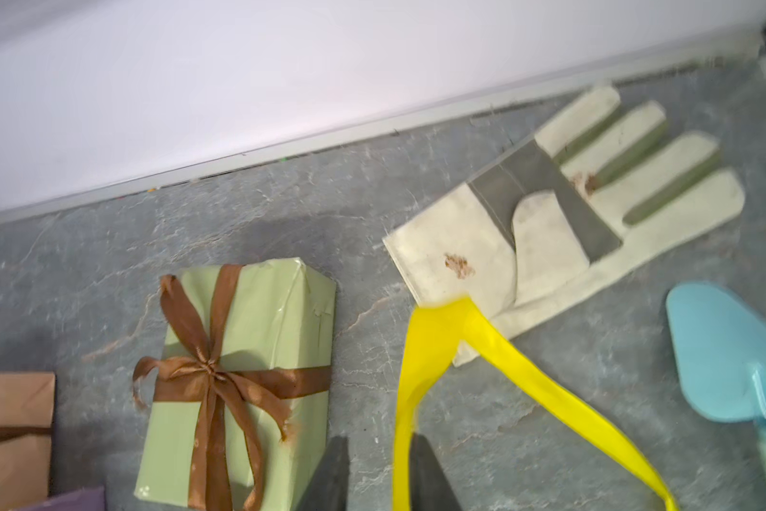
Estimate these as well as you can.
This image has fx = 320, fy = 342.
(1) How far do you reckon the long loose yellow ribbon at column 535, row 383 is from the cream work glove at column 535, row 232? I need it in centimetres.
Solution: About 11.4 centimetres apart.
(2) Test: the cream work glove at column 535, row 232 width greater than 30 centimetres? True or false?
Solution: false
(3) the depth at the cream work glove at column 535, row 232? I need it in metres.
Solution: 0.273 metres from the camera.
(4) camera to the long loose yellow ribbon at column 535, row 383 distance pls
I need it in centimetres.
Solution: 25.1 centimetres.
